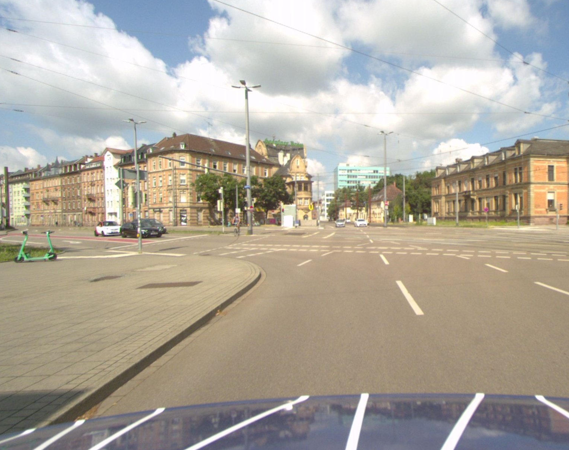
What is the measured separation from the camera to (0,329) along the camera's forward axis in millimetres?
6596

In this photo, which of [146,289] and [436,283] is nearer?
[436,283]

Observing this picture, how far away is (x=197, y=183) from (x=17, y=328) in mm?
66619

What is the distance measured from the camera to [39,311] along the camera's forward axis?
307 inches

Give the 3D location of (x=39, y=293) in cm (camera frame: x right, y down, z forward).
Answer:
(-556, 162, 975)

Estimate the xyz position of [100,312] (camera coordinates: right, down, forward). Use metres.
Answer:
(-3.19, 1.59, 7.21)

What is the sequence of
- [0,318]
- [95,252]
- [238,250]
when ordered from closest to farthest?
[0,318] < [238,250] < [95,252]

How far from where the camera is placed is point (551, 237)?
2024 centimetres

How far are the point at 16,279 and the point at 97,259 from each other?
5.33 meters

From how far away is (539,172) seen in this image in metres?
44.0

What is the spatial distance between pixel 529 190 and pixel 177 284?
5323cm

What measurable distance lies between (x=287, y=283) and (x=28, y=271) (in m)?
9.48

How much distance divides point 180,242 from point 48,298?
1926 centimetres

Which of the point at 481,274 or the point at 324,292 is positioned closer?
the point at 324,292

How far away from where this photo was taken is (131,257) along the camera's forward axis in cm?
1846

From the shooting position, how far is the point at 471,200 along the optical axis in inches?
2463

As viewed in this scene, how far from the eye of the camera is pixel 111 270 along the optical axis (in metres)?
13.6

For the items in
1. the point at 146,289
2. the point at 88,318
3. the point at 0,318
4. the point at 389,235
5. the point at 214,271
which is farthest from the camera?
the point at 389,235

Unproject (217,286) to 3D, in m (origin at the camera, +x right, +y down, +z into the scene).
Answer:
(-1.51, 1.52, 9.01)

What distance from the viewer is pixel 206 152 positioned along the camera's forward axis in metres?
77.1

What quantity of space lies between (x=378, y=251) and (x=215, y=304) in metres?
10.3

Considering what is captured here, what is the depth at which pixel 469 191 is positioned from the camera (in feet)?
202

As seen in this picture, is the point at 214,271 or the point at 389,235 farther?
the point at 389,235
